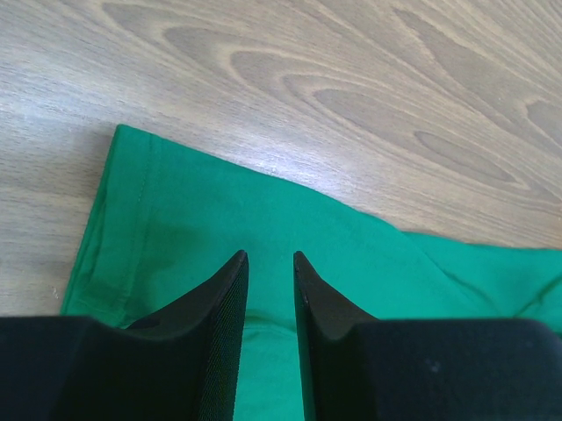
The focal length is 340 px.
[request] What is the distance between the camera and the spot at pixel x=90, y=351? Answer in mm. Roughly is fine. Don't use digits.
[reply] thirty-six millimetres
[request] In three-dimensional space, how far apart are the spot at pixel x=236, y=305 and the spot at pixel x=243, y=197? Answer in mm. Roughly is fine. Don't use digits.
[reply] ninety-seven millimetres
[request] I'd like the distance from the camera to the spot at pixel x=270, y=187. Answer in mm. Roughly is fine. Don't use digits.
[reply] two hundred seven millimetres
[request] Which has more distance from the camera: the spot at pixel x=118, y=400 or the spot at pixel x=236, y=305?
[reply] the spot at pixel x=236, y=305
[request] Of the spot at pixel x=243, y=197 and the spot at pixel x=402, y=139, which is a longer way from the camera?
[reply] the spot at pixel x=402, y=139
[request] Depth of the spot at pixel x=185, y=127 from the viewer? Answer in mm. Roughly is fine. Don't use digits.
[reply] one hundred eighty-three millimetres
